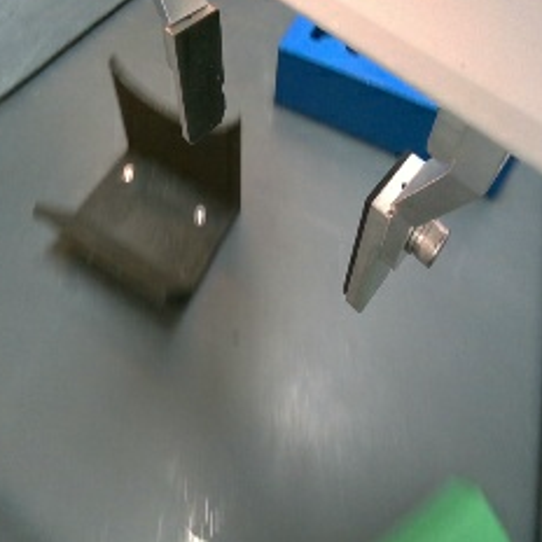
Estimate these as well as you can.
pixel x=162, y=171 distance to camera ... 325 mm
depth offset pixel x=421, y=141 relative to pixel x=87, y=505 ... 131 mm
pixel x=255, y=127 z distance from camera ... 372 mm
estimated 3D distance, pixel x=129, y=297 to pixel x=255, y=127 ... 184 mm
